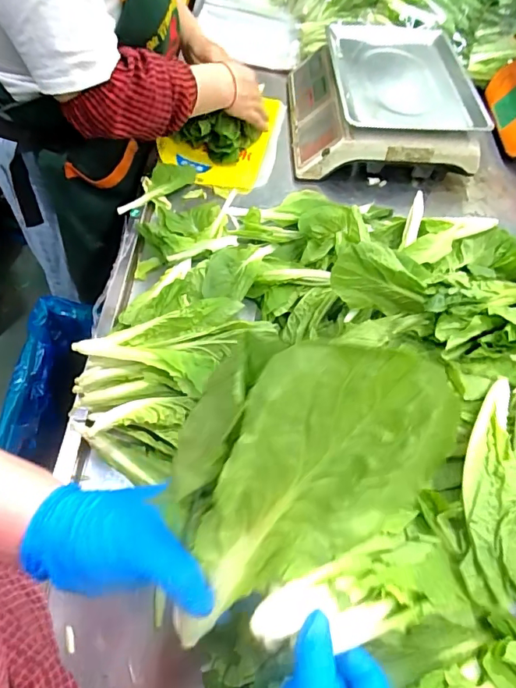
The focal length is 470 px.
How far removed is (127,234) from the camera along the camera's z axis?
2.282ft

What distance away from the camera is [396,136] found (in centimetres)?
75.8

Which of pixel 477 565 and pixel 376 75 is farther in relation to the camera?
pixel 376 75

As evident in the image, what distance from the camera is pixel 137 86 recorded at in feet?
1.985

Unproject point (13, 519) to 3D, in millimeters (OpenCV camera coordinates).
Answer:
(-148, 106, 282)

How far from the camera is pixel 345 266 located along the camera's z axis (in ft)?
1.742

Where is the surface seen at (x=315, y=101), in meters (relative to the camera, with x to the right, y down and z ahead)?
(0.105, -0.442, 0.854)

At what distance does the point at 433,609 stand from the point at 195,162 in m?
0.744

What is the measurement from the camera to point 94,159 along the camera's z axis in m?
0.781

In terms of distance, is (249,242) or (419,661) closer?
(419,661)

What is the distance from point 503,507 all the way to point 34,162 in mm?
796

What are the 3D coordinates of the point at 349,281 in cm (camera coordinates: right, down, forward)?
(10.7, -7.2, 54.5)

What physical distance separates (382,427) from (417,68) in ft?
2.827

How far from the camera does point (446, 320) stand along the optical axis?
46.4 centimetres

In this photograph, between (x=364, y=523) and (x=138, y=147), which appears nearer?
(x=364, y=523)

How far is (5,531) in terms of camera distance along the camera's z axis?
28.3cm

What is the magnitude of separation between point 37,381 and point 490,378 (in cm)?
72.2

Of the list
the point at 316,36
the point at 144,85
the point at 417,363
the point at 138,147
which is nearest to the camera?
the point at 417,363

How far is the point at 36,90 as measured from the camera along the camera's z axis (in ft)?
2.128

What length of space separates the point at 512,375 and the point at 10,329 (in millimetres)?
1478

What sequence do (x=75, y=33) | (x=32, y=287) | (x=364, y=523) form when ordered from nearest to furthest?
1. (x=364, y=523)
2. (x=75, y=33)
3. (x=32, y=287)

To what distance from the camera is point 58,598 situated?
460 millimetres

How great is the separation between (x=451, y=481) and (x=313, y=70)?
813 millimetres
